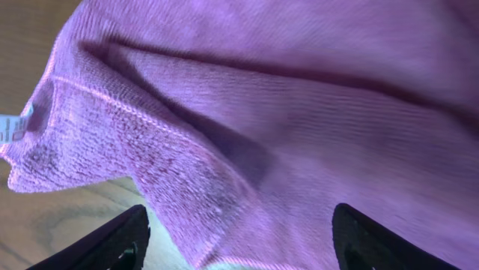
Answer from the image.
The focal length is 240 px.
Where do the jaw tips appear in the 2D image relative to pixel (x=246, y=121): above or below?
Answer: Below.
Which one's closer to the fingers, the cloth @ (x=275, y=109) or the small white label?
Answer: The cloth.
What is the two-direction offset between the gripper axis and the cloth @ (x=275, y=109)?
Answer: 0.8 inches right, then 1.1 inches up.
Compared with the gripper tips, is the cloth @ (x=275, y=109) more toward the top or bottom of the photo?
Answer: Top.
